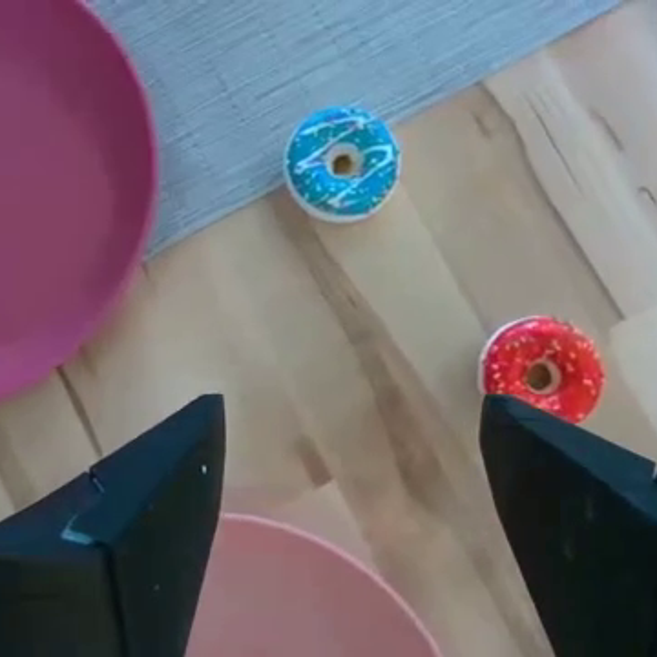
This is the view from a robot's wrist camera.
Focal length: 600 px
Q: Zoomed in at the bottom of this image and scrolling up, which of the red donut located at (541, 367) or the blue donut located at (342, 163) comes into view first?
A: the red donut
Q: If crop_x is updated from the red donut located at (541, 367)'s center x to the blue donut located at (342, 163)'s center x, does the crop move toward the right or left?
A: left
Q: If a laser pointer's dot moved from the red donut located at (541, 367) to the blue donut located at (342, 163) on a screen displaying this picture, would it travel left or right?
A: left
